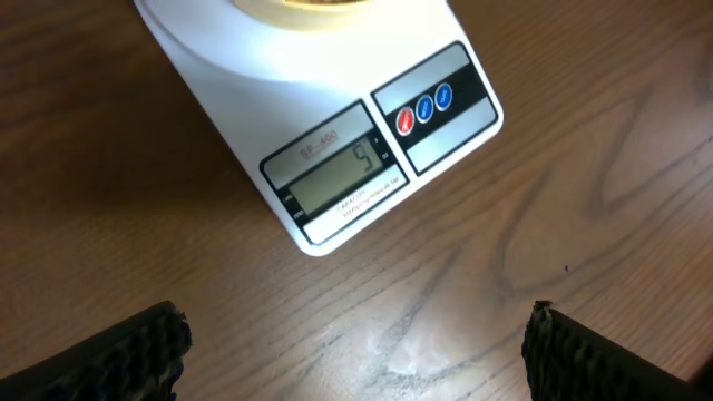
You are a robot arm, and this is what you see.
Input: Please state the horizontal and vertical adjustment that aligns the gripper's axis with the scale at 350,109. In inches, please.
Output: Left 0.2 in and up 1.2 in
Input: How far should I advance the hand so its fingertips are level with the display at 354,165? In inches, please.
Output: 4.7 in
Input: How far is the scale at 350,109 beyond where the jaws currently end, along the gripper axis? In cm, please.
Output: 13.0 cm
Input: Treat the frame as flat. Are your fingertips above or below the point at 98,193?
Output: Below
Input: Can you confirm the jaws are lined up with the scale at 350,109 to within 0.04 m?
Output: Yes
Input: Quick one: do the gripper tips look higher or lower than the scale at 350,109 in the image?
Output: Lower
